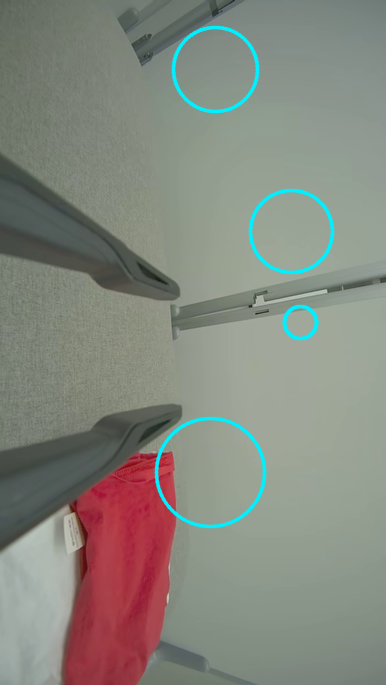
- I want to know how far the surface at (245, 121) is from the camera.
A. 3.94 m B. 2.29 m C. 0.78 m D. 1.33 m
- C. 0.78 m
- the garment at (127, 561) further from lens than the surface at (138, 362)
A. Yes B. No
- B. No
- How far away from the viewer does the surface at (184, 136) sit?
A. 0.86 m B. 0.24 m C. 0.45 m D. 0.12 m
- A. 0.86 m
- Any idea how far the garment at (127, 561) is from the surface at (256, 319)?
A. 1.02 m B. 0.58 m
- B. 0.58 m
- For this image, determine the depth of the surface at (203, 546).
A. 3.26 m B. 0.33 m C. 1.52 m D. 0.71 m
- D. 0.71 m
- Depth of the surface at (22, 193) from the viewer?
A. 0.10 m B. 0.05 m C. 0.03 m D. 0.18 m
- B. 0.05 m
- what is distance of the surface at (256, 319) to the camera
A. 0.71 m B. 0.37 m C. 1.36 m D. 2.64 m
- A. 0.71 m
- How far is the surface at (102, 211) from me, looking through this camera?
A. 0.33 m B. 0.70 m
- A. 0.33 m
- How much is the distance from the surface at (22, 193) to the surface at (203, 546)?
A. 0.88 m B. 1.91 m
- A. 0.88 m
